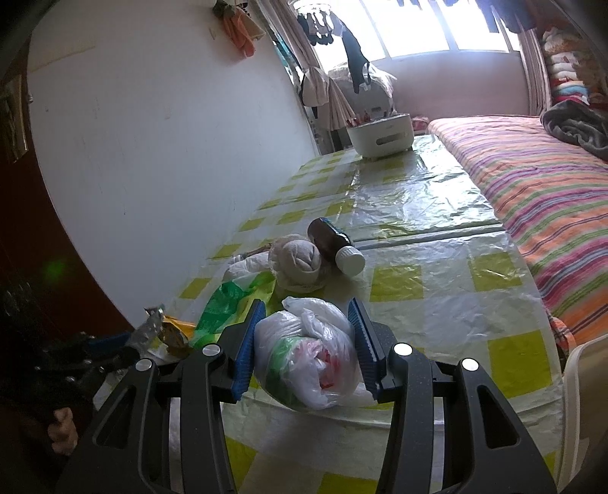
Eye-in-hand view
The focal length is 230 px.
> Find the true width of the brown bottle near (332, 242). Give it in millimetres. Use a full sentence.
Width-wise, the brown bottle near (332, 242) comes in at 39 mm.
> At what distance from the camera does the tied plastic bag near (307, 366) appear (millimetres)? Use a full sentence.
The camera's distance to the tied plastic bag near (307, 366) comes out to 82 mm.
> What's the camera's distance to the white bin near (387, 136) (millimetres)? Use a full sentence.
Looking through the camera, the white bin near (387, 136) is about 614 mm away.
